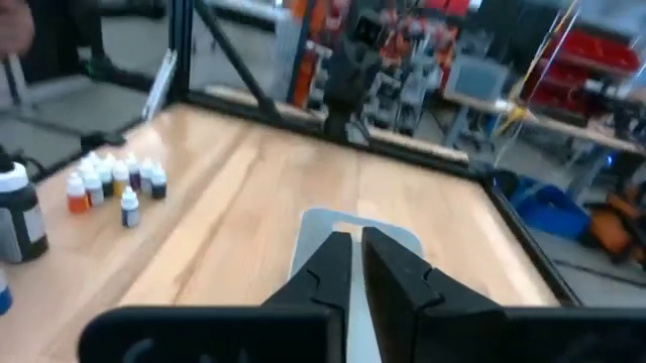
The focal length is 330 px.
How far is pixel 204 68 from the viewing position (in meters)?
3.725

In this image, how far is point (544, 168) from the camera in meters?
3.361

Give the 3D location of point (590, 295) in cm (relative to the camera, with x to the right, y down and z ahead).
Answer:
(156.6, 66.5, 190.6)

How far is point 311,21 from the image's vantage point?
2385 mm

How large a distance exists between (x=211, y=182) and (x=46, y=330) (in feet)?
0.894

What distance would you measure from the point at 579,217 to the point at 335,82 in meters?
2.499

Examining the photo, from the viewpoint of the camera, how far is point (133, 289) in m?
0.320

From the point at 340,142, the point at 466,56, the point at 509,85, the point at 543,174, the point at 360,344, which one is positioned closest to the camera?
the point at 360,344

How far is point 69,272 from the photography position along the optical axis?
1.044ft

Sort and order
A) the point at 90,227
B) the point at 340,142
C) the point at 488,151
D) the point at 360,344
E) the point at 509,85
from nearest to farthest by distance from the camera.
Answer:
the point at 360,344
the point at 90,227
the point at 340,142
the point at 509,85
the point at 488,151

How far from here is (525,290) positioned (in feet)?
1.546

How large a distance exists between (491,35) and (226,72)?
3151 millimetres

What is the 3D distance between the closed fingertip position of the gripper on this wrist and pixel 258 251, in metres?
0.319

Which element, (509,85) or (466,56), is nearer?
(466,56)

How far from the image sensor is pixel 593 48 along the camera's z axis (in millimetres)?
3576

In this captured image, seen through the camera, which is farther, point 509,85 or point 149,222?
point 509,85

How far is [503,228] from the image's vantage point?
0.612 meters

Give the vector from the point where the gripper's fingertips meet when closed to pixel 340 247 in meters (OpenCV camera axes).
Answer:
(-0.006, -0.001, -0.022)

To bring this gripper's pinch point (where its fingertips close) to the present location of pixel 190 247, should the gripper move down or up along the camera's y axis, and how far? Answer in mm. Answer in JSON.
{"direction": "down", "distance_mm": 58}

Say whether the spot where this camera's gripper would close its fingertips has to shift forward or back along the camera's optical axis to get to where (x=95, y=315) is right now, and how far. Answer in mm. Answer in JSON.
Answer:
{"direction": "forward", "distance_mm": 181}

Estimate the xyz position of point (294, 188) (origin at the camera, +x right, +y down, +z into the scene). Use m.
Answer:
(-0.051, 0.009, 0.551)

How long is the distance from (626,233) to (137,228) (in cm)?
297.0

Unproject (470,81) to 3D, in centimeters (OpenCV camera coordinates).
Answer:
(96.4, -67.0, 214.5)

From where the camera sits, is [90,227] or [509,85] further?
[509,85]

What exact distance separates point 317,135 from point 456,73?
1771 mm

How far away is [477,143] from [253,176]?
3.537 m

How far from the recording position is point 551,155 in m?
3.813
